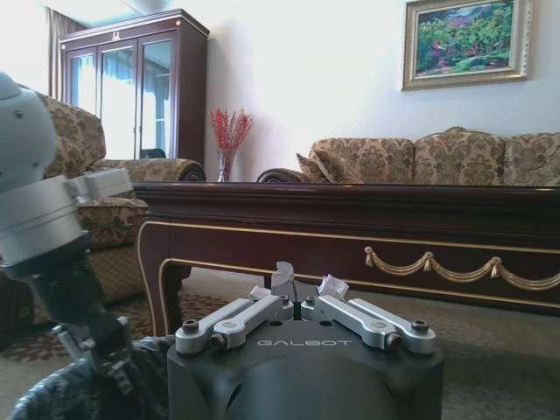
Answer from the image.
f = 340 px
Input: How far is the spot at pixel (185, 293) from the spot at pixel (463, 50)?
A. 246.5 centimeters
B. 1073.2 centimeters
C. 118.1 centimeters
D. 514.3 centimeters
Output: A.
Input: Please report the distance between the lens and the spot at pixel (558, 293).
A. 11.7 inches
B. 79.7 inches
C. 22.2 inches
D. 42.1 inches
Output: C.
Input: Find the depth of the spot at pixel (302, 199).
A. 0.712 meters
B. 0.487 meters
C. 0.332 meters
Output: A.
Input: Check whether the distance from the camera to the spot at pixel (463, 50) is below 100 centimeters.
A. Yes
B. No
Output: B.
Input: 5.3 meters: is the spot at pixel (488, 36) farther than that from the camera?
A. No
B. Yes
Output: A.
